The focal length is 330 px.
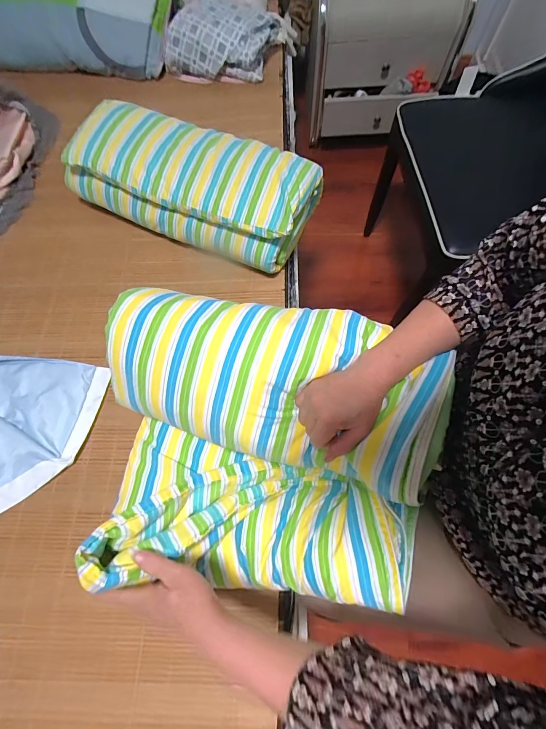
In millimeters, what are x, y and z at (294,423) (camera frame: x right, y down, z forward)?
(29, 80, 446)

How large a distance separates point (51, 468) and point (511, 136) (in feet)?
4.389

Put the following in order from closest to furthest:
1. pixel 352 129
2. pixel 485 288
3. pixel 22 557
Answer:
1. pixel 485 288
2. pixel 22 557
3. pixel 352 129

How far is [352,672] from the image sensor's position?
275mm

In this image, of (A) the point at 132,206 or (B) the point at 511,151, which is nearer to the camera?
(A) the point at 132,206

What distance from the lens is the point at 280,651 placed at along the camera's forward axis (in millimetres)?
318

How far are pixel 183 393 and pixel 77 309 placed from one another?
0.435 meters

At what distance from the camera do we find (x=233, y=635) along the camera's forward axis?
1.065 feet

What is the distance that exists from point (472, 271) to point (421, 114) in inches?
26.68

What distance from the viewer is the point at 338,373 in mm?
419

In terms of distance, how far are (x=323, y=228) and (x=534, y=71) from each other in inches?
25.40

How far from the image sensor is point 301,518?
1.541 feet

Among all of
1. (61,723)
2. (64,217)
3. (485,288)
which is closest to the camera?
(485,288)

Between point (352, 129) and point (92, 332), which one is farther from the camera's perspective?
point (352, 129)

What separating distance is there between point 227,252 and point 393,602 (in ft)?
2.113

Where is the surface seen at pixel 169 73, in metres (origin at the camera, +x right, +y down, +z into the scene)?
(-0.294, -0.825, 0.936)

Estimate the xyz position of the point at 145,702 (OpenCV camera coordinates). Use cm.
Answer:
(-18.2, 48.3, 47.1)

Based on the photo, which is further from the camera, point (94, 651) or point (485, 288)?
point (94, 651)

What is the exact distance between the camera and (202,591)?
1.183 feet

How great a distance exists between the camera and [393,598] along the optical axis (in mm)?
394

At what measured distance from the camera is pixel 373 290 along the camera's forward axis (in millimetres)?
1285

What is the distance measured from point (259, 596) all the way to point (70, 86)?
4.651 ft

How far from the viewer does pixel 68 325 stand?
69.9cm
